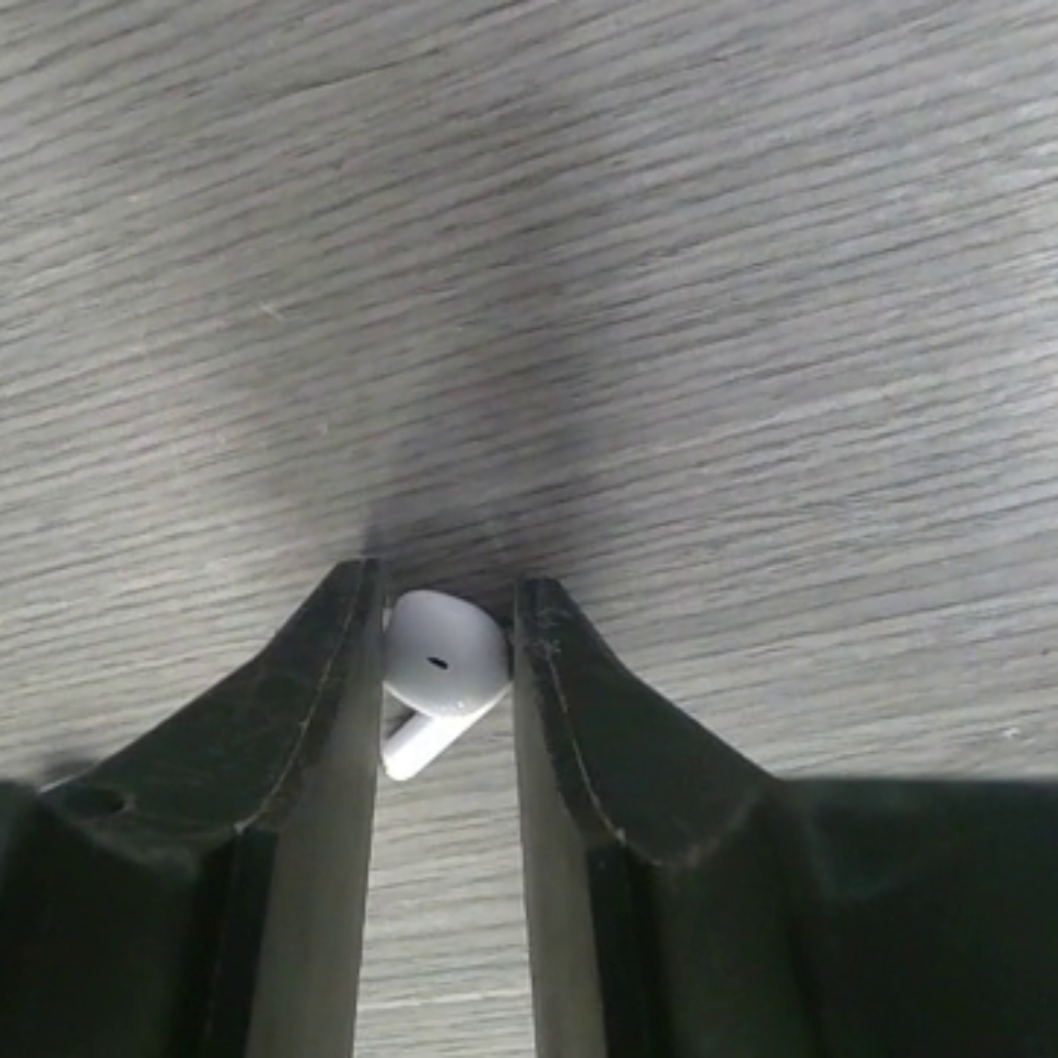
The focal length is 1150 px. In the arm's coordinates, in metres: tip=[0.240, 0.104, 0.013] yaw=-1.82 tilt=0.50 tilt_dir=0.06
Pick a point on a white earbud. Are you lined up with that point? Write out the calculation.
White earbud: at (445, 647)
Where the gripper would land: (444, 610)
Gap right in the picture ≈ 0.000 m
Gap up in the picture ≈ -0.002 m
Picture right, in the arm's axes = (cos(yaw), sin(yaw)) = (cos(-1.82), sin(-1.82)) = (-0.247, -0.969)
Picture up, in the arm's axes = (-sin(yaw), cos(yaw)) = (0.969, -0.247)
Move = gap right × picture right + gap up × picture up = 0.000 × (-0.247, -0.969) + (-0.002) × (0.969, -0.247) = (-0.002, 0.000) m
Target = tip + move = (0.240, 0.104) + (-0.002, 0.000) = (0.238, 0.104) m
Length of the move = √((-0.002)² + 0.000²) = 0.002 m
Lined up (within 0.02 m)? 0.002 < 0.02, so yes
